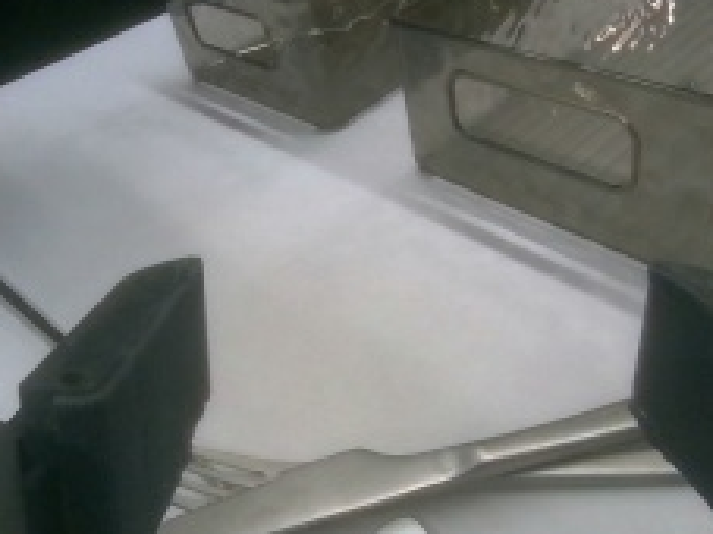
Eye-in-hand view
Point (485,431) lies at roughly 0.219 meters from the camera.
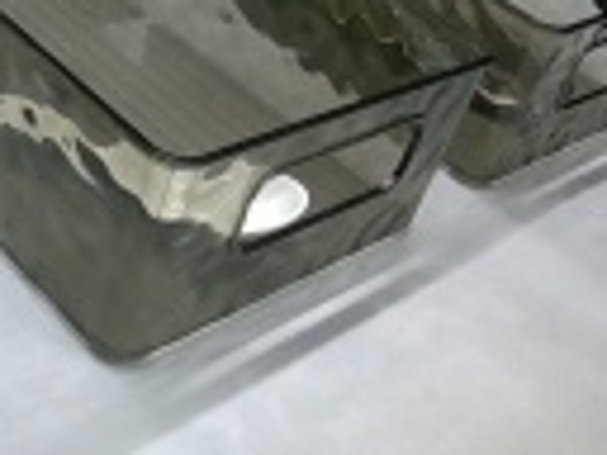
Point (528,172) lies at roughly 0.458 meters from the camera.
